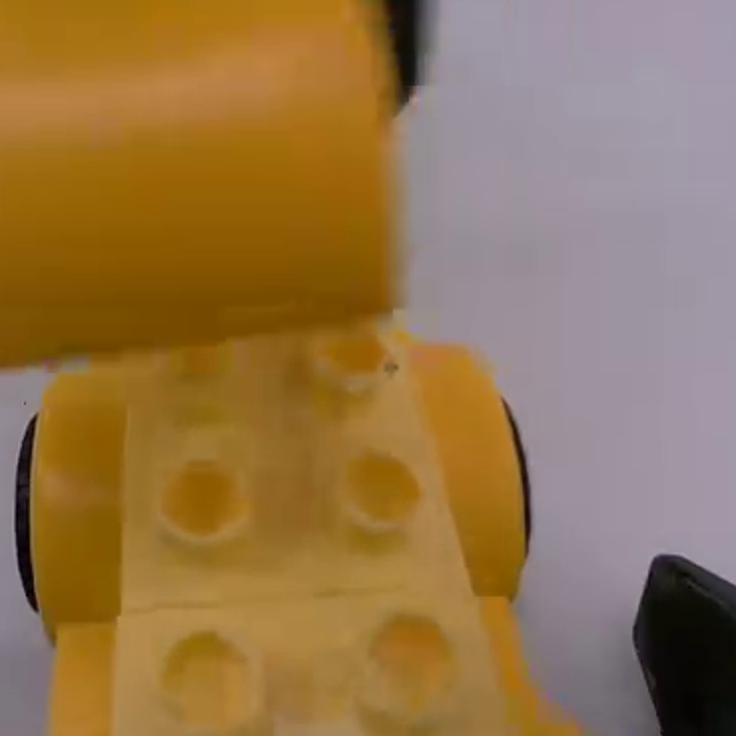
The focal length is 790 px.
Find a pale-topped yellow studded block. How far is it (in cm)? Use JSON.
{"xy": [340, 689], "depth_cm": 6.0}
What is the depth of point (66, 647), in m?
0.082
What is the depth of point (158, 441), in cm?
7.5
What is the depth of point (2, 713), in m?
0.101
